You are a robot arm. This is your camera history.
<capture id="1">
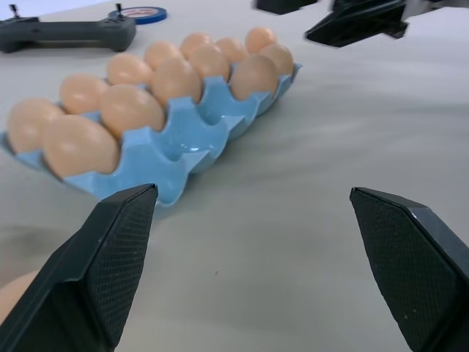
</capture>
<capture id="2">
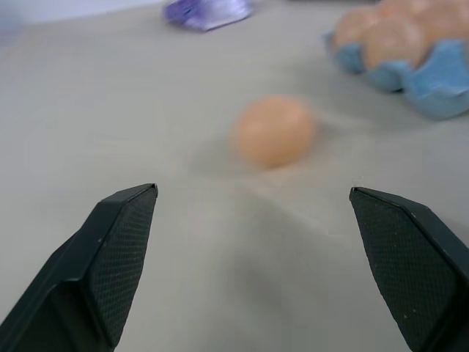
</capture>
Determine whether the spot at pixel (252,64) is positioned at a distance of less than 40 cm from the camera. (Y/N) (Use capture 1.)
Y

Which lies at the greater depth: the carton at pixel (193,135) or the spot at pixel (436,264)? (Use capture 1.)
The carton at pixel (193,135), it's more distant.

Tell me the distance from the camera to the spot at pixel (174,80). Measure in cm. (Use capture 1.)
Around 22.8 cm.

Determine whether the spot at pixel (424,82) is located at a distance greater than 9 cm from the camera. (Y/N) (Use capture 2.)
Y

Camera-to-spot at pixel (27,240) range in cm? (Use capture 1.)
Close to 16.7 cm.

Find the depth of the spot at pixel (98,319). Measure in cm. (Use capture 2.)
It's 6.1 cm away.

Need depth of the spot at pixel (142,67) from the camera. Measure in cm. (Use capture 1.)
Roughly 24.6 cm from the viewpoint.

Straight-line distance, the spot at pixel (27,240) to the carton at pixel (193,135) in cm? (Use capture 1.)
Somewhere around 12.1 cm.

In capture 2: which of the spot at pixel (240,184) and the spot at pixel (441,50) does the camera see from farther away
The spot at pixel (441,50), I'd say.

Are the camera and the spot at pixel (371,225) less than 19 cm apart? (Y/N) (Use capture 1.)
Y

